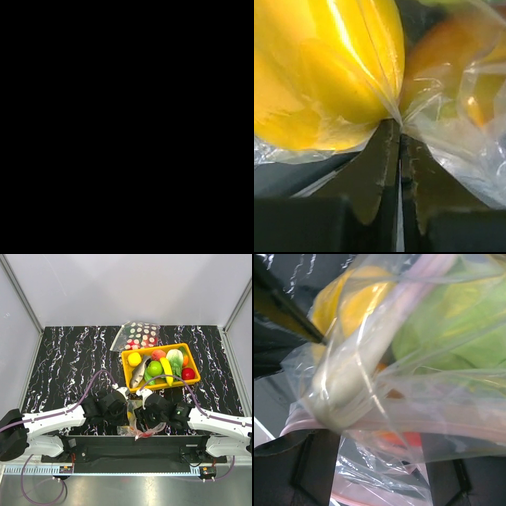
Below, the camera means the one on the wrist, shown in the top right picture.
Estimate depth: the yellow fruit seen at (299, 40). 12.6 cm
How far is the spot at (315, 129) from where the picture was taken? 14.1 cm
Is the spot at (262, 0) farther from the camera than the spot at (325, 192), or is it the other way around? the spot at (262, 0)
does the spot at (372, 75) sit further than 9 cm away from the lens yes
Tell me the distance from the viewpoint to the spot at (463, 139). 13.8 cm
